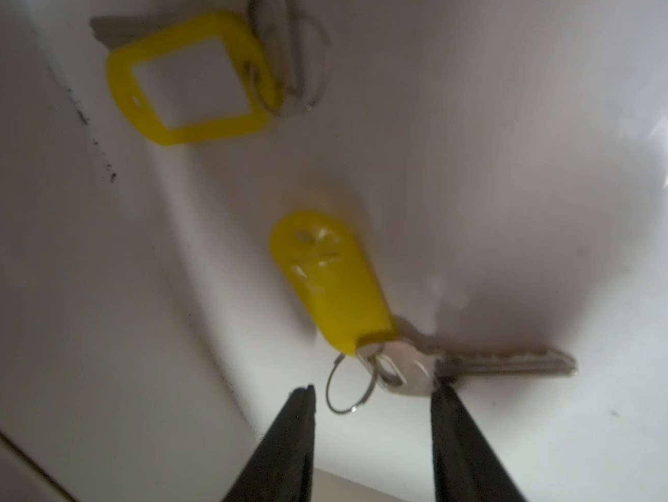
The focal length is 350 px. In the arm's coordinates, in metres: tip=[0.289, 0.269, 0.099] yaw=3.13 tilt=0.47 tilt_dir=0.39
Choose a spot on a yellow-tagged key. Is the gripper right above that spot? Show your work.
Yellow-tagged key: at (319, 256)
Spot straight below the gripper: (382, 378)
Offset right in the picture ~ -0.017 m
Offset up in the picture ~ 0.038 m
Picture right, in the arm's axes = (cos(yaw), sin(yaw)) = (cos(3.13), sin(3.13)) = (-1.000, 0.012)
Picture up, in the arm's axes = (-sin(yaw), cos(yaw)) = (-0.012, -1.000)
Move = offset right * picture right + offset up * picture up = -0.017 * (-1.000, 0.012) + 0.038 * (-0.012, -1.000) = (0.017, -0.038) m
New position = tip + move = (0.289, 0.269) + (0.017, -0.038) = (0.306, 0.231) m
Length of the move = sqrt(0.017**2 + (-0.038)**2) = 0.042 m
Lined up (within 0.02 m)? 0.042 >= 0.02, so no
